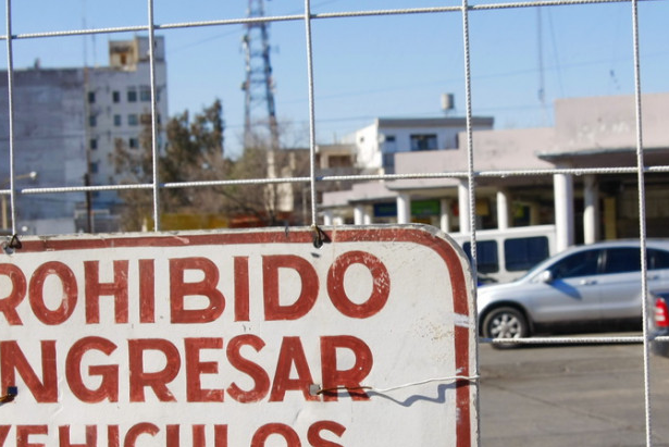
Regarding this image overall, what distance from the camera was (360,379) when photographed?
2.05 m

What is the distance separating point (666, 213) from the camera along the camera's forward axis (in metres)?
28.0

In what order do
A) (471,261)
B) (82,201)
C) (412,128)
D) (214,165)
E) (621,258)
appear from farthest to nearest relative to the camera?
(412,128) → (82,201) → (214,165) → (621,258) → (471,261)

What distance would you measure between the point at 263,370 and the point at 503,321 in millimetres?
13182

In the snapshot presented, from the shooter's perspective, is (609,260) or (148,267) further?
(609,260)

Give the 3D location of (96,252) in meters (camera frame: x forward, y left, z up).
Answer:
(2.18, 0.49, -0.06)

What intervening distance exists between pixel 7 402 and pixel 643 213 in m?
1.36

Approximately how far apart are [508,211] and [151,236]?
27.1 metres

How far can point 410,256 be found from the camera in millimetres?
2047

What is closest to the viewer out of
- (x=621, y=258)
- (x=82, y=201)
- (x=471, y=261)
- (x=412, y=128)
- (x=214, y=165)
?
(x=471, y=261)

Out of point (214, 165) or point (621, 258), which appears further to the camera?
point (214, 165)

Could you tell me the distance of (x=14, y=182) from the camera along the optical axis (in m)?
2.26

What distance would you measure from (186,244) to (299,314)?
28cm

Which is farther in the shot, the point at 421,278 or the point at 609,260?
the point at 609,260

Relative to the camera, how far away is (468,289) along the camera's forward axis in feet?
6.59

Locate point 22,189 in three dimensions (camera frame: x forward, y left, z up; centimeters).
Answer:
(224, 66, 7)

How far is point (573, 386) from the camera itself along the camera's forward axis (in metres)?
11.0

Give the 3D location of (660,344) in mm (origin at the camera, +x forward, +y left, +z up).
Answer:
(10659, -3426, -1264)

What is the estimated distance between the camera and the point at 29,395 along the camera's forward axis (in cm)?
219

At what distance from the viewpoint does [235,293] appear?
211 cm

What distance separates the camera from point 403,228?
205 cm

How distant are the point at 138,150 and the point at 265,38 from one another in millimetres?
13314

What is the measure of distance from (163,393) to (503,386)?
31.7 feet
